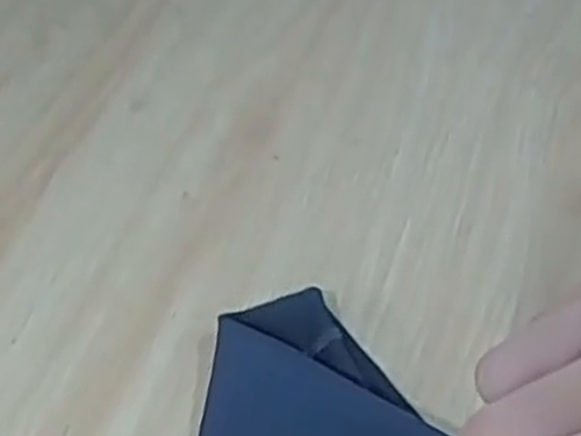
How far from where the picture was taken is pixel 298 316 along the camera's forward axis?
1.342 ft

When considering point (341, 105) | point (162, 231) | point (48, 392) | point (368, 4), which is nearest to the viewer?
point (48, 392)

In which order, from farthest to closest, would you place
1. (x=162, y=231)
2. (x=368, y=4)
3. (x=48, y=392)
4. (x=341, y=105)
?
1. (x=368, y=4)
2. (x=341, y=105)
3. (x=162, y=231)
4. (x=48, y=392)

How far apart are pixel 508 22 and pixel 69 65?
0.278 meters

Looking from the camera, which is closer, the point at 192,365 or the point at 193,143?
the point at 192,365

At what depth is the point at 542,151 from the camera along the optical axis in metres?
0.488

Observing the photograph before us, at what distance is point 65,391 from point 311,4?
1.013 feet

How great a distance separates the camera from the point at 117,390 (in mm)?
410

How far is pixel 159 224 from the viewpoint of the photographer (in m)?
0.471

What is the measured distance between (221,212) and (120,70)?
137 mm

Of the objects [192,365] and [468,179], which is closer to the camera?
[192,365]

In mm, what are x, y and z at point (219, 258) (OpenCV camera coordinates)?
(-36, 20, 456)

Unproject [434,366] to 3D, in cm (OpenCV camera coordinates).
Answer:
(6.4, 6.6, 40.2)

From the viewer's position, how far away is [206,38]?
571mm

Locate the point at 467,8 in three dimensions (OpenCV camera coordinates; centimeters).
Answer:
(11.4, -13.5, 57.1)

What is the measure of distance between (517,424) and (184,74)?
395mm

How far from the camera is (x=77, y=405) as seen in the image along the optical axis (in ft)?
1.330

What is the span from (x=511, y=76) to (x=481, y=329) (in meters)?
0.188

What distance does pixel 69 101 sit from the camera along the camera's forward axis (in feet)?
1.776

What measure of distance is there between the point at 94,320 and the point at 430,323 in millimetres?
159

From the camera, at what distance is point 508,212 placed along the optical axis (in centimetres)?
46.0

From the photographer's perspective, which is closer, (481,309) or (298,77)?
(481,309)

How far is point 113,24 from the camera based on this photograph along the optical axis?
1.940ft
